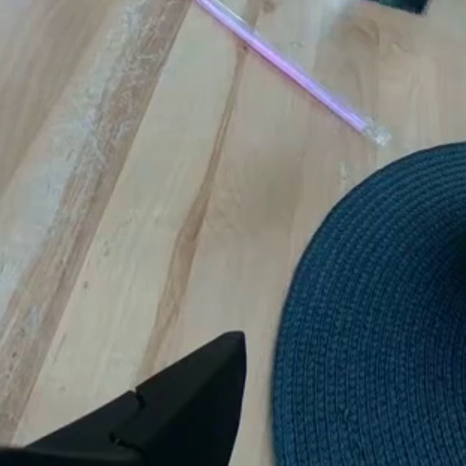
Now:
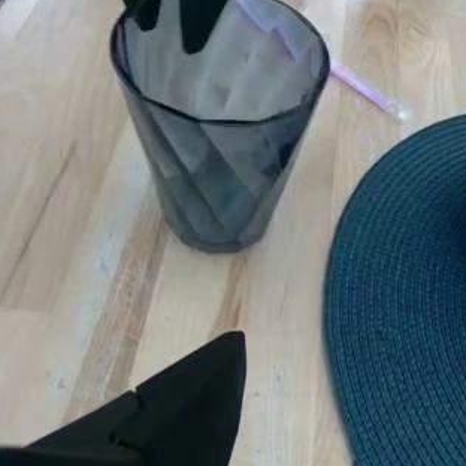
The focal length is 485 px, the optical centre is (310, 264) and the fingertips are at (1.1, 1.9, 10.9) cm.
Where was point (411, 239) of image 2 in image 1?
[384, 291]
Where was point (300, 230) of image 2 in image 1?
[248, 278]
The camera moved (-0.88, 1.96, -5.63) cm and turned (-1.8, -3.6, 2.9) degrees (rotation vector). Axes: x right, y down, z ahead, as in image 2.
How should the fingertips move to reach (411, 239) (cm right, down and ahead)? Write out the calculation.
Match in image 1: (384, 291)
Lens distortion: small
With the camera's turn undone = (384, 291) rotated by (1.8, 3.6, -2.9) degrees = (416, 271)
Parallax in y = 271 - 239 = 32 px
Pixels from centre = 271 - 264 = 7 px
Depth = (focal length · move down - pixels from centre · move ahead) / parallax = (485 · 1.96 - 7 · (-5.63)) / 32 = (950.6 - (-39.41)) / 32 = 990.01 / 32 = 30.9 cm
Right of the camera = (x - centre x) · depth / focal length = (411 - 310) · 30.9 / 485 = 6.4 cm
Down from the camera = (y - centre y) · depth / focal length = (239 - 264) · 30.9 / 485 = -1.6 cm
Offset = (right, down, depth) - fingertips = (6.4, -1.6, 30.9) - (1.1, 1.9, 10.9) = (5.3, -3.5, 20.0) cm
If I closed now, would that point be between the fingertips? no
